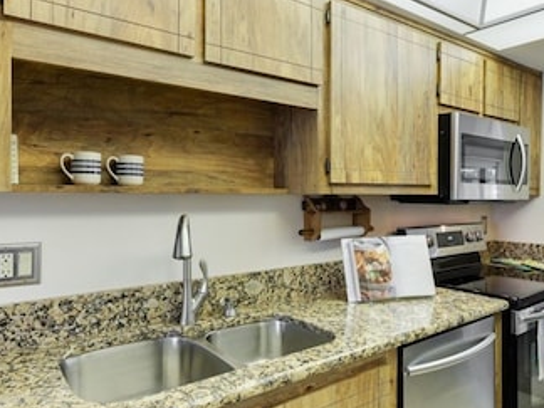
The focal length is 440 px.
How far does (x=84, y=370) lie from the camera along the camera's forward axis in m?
1.38

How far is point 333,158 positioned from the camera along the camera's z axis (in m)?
1.72

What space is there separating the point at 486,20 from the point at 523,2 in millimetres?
195

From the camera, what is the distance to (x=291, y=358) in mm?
1264

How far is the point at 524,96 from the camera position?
2608mm

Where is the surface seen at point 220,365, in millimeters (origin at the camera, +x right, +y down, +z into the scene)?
(-149, 497, 1395)

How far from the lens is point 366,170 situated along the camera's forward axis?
1817 millimetres

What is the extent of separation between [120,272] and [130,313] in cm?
14

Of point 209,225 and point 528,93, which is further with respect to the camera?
point 528,93

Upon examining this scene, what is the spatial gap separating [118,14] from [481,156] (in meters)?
1.89

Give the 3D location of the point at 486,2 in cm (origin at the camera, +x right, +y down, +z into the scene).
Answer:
(113, -106, 218)

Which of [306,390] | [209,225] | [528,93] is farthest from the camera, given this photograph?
[528,93]

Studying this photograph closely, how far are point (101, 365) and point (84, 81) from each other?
0.92 meters

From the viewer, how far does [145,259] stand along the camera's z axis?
1.65 m

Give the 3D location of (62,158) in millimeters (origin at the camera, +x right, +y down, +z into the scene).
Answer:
(-642, -144, 1445)

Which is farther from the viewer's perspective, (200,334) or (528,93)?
(528,93)

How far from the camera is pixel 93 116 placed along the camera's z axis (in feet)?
5.09

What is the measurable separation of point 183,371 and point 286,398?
0.46 meters

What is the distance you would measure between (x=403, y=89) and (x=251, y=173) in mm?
798

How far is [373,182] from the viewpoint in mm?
1842

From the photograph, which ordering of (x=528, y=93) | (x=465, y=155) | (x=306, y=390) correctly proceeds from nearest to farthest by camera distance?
(x=306, y=390) → (x=465, y=155) → (x=528, y=93)

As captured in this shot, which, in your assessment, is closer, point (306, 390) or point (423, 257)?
point (306, 390)

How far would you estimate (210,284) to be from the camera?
177cm
